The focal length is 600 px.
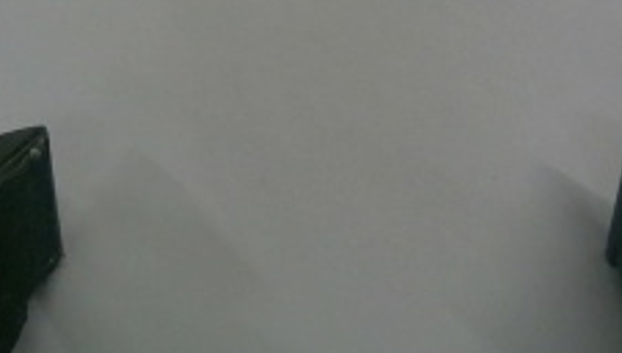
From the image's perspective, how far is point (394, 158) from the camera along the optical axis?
0.365 ft

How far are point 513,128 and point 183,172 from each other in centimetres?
6.2

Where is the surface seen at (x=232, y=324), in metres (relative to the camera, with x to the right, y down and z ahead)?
(-0.013, 0.024, 0.101)

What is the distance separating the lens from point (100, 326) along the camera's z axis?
99 mm

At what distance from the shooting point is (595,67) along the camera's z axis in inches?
4.69

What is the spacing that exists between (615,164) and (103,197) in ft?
0.31

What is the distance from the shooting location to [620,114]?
0.12m

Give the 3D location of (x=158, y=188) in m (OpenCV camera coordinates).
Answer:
(-0.028, 0.002, 0.107)

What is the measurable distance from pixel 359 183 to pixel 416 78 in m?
0.03

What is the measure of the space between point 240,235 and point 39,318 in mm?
34

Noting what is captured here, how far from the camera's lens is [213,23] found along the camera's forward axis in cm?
11.9

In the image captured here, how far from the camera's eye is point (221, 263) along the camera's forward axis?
0.10m

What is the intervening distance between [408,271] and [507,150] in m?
0.03

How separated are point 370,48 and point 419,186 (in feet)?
0.10

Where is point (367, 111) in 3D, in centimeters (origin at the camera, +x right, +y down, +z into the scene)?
(1.1, -1.2, 11.4)

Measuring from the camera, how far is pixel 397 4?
0.403 feet

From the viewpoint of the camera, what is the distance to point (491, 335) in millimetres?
102

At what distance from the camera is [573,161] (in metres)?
0.11
